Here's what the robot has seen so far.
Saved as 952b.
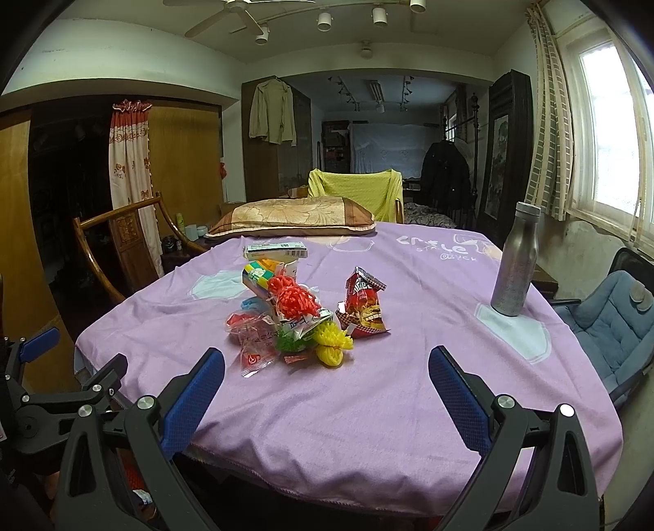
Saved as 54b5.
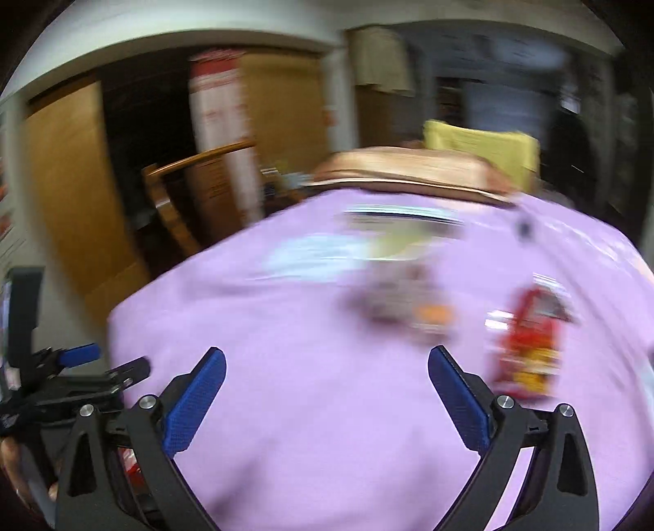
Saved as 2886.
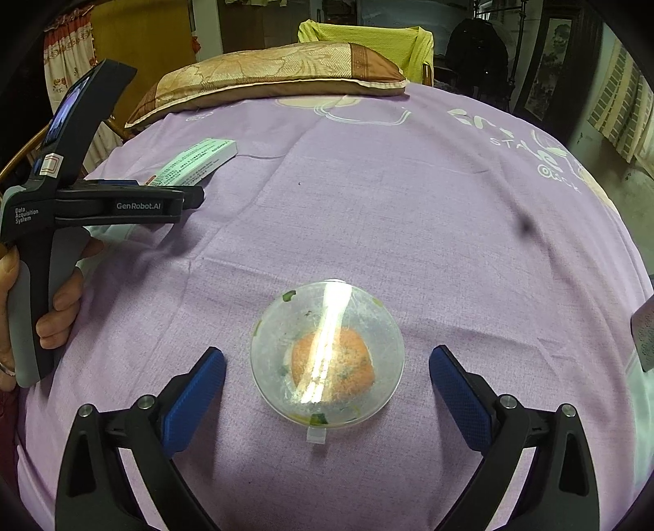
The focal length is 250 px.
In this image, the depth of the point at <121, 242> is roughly 6.2 inches.
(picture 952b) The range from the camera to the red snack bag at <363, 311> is 14.5 inches.
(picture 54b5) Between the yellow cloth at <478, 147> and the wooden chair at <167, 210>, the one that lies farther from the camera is the yellow cloth.
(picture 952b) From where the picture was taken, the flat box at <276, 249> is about 16.3 inches away.
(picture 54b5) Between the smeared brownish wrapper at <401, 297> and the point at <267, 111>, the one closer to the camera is the smeared brownish wrapper at <401, 297>.
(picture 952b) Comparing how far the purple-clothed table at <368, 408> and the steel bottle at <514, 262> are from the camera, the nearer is the purple-clothed table.
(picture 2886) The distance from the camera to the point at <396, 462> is 3.3 inches.
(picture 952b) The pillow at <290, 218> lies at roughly 33.1 inches from the camera.
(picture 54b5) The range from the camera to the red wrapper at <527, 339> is 6.2 inches.
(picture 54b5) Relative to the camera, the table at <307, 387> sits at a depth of 8.4 inches.
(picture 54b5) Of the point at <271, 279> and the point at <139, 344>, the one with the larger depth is the point at <271, 279>.
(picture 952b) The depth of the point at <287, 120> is 83.7 inches.
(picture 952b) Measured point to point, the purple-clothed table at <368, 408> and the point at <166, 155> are 94.3 inches apart.
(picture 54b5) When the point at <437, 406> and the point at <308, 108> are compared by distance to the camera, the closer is the point at <437, 406>.
